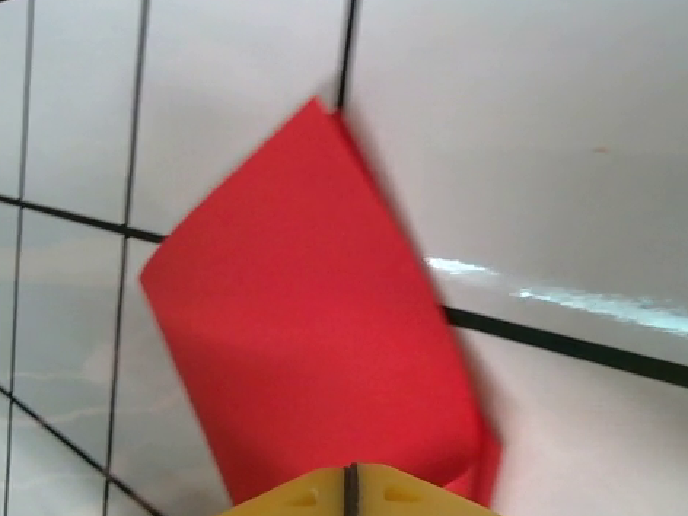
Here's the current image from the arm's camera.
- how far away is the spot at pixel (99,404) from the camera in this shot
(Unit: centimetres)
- ~23.2 centimetres
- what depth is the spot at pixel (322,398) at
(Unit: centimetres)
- ~15.2 centimetres
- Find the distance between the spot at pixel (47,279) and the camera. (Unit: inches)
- ~10.4 inches
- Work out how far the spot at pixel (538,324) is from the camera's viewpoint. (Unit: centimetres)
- ~11.8 centimetres
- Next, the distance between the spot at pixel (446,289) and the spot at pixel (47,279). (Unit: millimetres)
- ~208 millimetres
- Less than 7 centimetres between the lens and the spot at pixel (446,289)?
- nope
